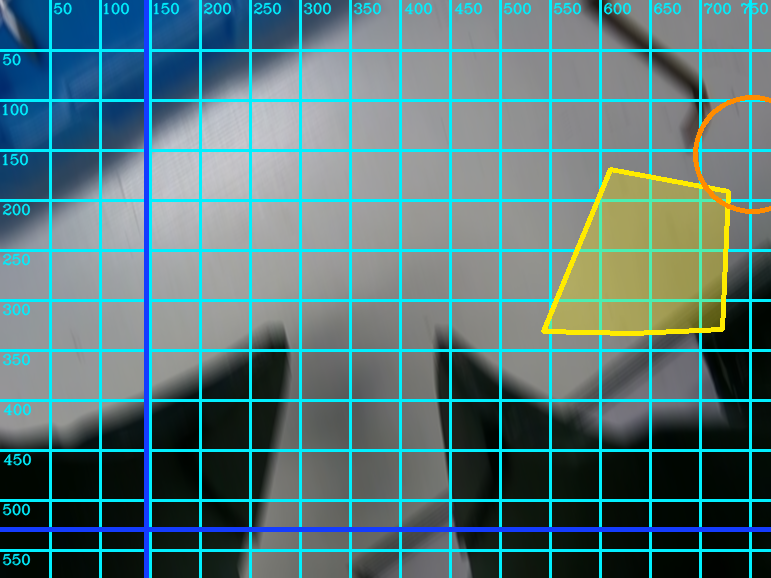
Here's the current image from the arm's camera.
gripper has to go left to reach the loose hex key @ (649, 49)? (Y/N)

N

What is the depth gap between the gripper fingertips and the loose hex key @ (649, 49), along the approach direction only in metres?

0.221 m

